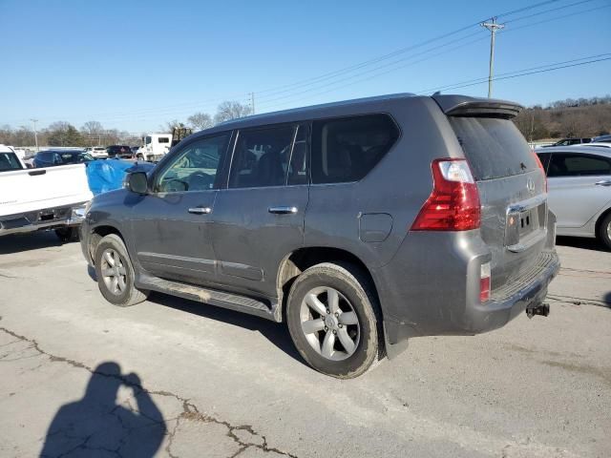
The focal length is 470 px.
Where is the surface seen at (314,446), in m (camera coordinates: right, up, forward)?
(0.05, -1.28, 2.77)

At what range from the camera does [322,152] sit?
138 inches

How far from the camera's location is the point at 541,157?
26.1 ft

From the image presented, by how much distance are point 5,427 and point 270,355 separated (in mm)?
1917

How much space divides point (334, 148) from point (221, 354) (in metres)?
2.01

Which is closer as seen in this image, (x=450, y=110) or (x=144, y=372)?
(x=450, y=110)

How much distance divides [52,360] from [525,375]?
152 inches

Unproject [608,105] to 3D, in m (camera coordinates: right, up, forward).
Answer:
(33.52, 13.67, 52.03)

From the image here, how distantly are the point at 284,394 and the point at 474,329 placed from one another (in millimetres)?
1388

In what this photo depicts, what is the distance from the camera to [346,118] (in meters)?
3.41

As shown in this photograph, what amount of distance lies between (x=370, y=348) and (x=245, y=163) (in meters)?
1.87

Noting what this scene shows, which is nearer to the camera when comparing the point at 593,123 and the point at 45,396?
the point at 45,396

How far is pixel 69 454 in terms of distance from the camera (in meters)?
2.79

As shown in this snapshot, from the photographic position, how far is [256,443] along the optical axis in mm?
2816

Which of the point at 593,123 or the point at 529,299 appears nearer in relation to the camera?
the point at 529,299

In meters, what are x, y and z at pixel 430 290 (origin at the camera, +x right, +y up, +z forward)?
(0.77, -0.38, 2.93)

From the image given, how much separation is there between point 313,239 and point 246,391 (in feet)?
3.98

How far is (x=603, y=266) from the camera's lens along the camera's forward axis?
6.38 m

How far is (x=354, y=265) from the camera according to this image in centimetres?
338

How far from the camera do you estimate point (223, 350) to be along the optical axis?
4137mm

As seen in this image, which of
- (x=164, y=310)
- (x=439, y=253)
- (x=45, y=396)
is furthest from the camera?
(x=164, y=310)

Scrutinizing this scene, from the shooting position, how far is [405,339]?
10.5 feet

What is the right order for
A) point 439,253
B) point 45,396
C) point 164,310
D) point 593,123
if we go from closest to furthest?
point 439,253 < point 45,396 < point 164,310 < point 593,123
